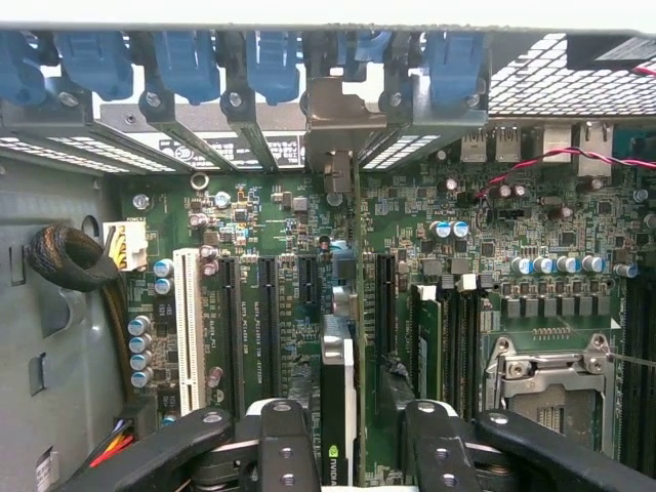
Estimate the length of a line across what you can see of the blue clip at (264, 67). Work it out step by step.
Actual size ≈ 1.1 cm
Edges: (247, 67), (296, 67)
Apparent size = 296 − 247 = 49 px
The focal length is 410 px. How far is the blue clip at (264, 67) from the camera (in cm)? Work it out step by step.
Distance = focal length × actual size ÷ apparent size = 410 × 1.1 ÷ 49 = 9.2 cm
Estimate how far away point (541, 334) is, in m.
0.224
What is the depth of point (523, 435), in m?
0.092
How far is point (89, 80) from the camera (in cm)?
9.0
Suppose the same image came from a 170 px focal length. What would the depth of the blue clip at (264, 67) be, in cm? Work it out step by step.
Distance = focal length × actual size ÷ apparent size = 170 × 1.1 ÷ 49 = 3.8 cm
